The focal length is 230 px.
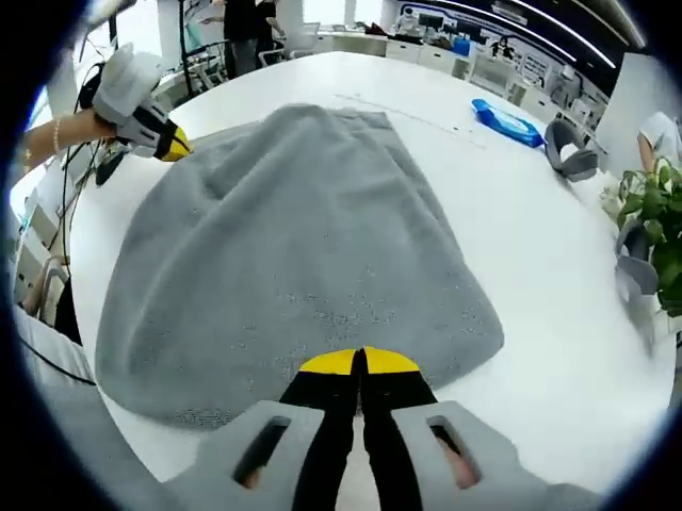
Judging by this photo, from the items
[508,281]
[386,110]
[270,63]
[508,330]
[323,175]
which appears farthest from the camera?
[270,63]

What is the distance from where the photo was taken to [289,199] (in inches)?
7.35

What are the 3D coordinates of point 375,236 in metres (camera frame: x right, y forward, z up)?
(0.017, 0.169, 0.008)

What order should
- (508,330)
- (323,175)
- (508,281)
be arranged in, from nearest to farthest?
(508,330) → (508,281) → (323,175)

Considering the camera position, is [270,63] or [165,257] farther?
[270,63]

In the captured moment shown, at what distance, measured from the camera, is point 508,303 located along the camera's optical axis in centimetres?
15.3

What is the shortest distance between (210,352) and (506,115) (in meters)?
0.64

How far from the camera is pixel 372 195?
0.20 m

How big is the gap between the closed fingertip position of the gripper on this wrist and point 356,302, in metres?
0.03

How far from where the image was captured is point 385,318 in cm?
13.1

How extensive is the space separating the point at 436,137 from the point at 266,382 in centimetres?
34.6

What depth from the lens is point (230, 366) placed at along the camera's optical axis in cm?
11.3

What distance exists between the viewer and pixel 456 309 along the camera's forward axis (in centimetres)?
13.2

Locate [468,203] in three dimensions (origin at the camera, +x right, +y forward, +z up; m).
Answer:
(0.121, 0.212, 0.046)

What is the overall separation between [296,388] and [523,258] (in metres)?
0.23

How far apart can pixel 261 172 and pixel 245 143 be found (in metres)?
0.07

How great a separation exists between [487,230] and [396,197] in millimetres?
98

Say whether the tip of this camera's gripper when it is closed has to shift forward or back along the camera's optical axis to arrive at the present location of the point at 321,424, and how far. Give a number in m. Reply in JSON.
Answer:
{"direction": "back", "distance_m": 0.076}

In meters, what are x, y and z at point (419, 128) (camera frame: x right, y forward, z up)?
(0.100, 0.298, 0.182)

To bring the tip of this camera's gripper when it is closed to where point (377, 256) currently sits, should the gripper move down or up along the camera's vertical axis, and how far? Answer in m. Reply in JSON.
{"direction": "up", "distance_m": 0.050}

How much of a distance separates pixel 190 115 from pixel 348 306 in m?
0.54

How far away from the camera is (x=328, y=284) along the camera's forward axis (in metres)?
0.15

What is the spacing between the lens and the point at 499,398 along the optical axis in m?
0.11

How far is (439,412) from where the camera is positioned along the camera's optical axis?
0.05 m

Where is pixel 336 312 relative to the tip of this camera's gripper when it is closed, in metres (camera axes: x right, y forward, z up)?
(-0.022, 0.007, 0.015)

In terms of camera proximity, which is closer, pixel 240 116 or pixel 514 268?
pixel 514 268
